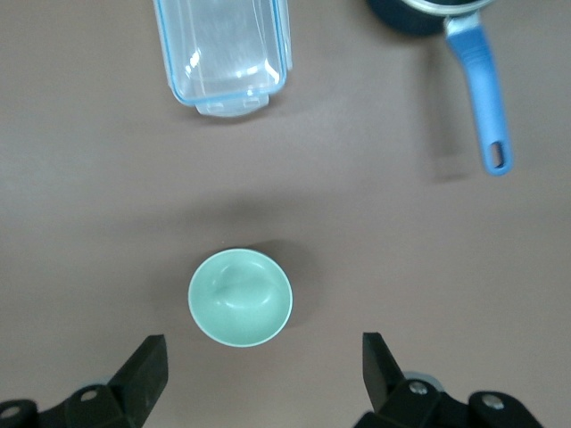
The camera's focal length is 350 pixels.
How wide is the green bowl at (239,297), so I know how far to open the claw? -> 13.5 centimetres
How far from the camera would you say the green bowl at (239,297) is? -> 48.7 centimetres
